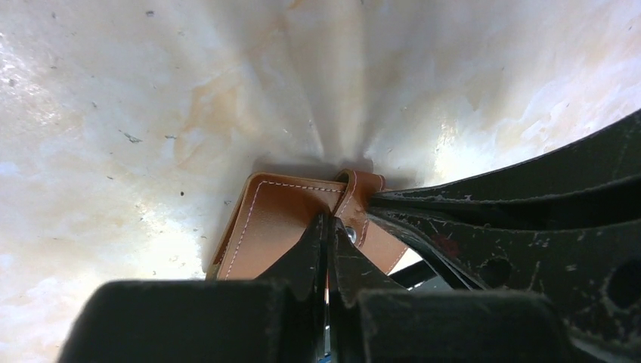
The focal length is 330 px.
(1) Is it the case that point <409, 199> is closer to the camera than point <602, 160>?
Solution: nope
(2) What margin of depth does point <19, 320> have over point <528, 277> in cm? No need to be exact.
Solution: 7 cm
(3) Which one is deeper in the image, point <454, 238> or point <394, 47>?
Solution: point <394, 47>
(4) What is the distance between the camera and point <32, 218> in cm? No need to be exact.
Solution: 11 cm
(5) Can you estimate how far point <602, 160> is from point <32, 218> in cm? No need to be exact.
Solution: 17 cm
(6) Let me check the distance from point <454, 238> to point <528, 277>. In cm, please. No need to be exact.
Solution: 3 cm
